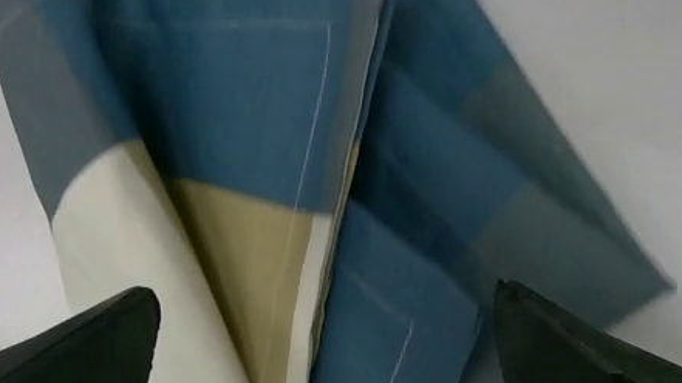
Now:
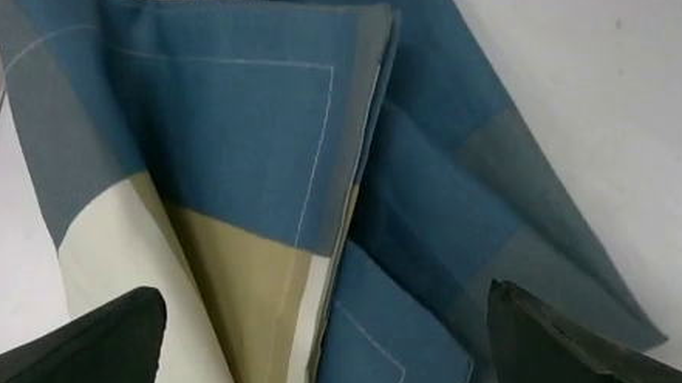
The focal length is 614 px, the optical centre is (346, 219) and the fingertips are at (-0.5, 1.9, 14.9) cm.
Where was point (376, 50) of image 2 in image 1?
[374, 3]
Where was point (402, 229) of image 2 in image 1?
[405, 186]
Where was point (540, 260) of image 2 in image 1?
[545, 213]
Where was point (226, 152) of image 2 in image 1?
[221, 116]
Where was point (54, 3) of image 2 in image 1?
out of view
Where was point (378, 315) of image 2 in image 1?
[382, 273]
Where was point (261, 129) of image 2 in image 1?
[257, 91]
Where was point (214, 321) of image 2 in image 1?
[213, 288]
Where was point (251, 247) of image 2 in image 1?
[250, 212]
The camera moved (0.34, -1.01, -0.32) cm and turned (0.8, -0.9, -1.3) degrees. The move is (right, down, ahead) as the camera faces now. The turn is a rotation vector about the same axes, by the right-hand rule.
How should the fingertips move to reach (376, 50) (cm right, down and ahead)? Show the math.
Match in image 1: (374, 3)
Lens distortion: small
Without the rotation = (374, 3) rotated by (-0.8, 0.9, 1.3) degrees = (388, 13)
Shift in y = 13 − 50 = -37 px
Pixels from centre = 13 − 219 = -206 px
Depth = (focal length × move down − pixels from centre × move ahead) / shift = (614 × (-1.01) − (-206) × (-0.32)) / (-37) = (-620.14 − 65.92) / (-37) = -686.06 / (-37) = 18.5 cm
Right of the camera = (x − centre x) × depth / focal length = (376 − 346) × 18.5 / 614 = 0.9 cm
Down from the camera = (y − centre y) × depth / focal length = (50 − 219) × 18.5 / 614 = -5.1 cm
From the fingertips = (right, down, depth) − fingertips = (0.9, -5.1, 18.5) − (-0.5, 1.9, 14.9) = (1.4, -7.0, 3.6) cm
Between the fingers? no
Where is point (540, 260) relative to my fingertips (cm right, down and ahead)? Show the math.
Match in image 1: (545, 213)
Lens distortion: small
Without the rotation = (545, 213) rotated by (-0.8, 0.9, 1.3) degrees = (556, 226)
Shift in y = 226 − 260 = -34 px
Pixels from centre = 226 − 219 = 7 px
Depth = (focal length × move down − pixels from centre × move ahead) / shift = (614 × (-1.01) − 7 × (-0.32)) / (-34) = (-620.14 − (-2.24)) / (-34) = -617.9 / (-34) = 18.2 cm
Right of the camera = (x − centre x) × depth / focal length = (540 − 346) × 18.2 / 614 = 5.8 cm
Down from the camera = (y − centre y) × depth / focal length = (260 − 219) × 18.2 / 614 = 1.2 cm
From the fingertips = (right, down, depth) − fingertips = (5.8, 1.2, 18.2) − (-0.5, 1.9, 14.9) = (6.3, -0.7, 3.3) cm
Between the fingers? no
